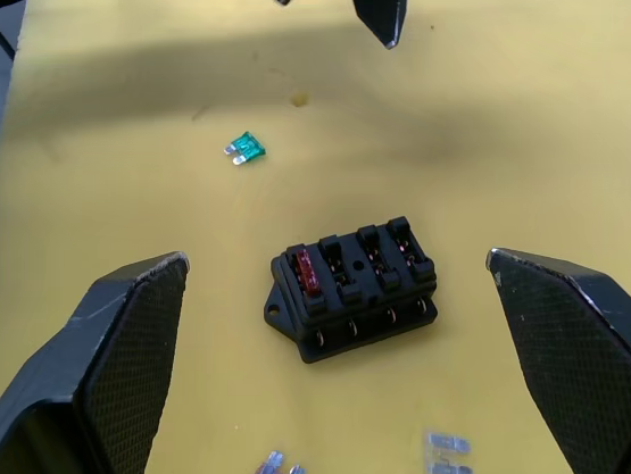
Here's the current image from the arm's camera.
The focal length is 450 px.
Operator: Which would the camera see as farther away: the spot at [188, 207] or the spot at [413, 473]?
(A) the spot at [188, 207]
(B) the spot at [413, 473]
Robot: A
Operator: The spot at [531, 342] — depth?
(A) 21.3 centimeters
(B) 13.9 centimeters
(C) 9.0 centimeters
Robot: C
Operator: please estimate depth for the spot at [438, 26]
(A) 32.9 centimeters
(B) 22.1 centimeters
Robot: A
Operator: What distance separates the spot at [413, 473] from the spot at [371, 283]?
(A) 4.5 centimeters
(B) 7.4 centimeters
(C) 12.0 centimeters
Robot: B
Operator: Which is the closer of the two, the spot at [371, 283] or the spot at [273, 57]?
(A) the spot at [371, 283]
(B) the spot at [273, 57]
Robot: A
